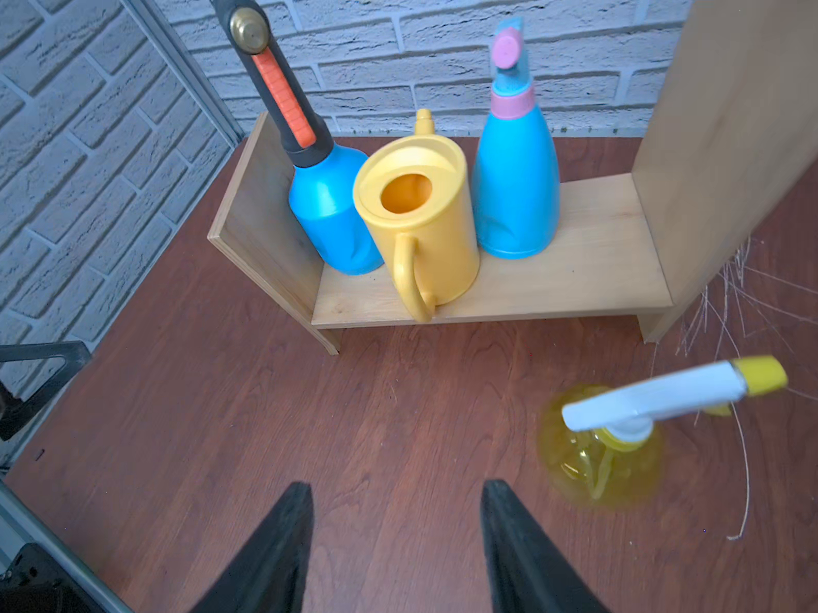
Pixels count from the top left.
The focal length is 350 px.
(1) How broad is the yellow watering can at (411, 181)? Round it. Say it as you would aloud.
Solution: eight centimetres
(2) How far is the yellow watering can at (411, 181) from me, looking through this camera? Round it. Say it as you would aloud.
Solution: twenty-nine centimetres
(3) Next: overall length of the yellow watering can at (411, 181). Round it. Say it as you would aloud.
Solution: fourteen centimetres
